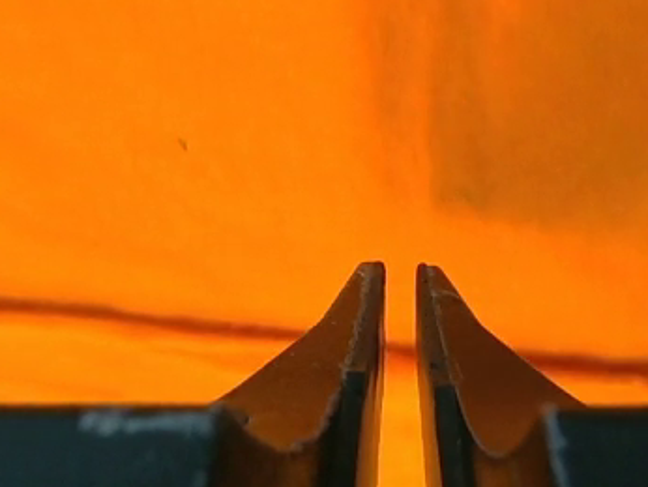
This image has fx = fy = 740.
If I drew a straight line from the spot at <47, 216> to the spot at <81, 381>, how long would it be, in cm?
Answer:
It comes to 7 centimeters.
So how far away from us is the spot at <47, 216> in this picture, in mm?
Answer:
It's 218 millimeters away.
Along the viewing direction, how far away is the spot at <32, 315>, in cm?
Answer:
Maybe 25 centimeters.
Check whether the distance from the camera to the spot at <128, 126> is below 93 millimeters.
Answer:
no
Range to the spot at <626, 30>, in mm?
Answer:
I'd say 128 millimeters.
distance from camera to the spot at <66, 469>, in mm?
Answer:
The spot at <66, 469> sits about 35 millimeters away.
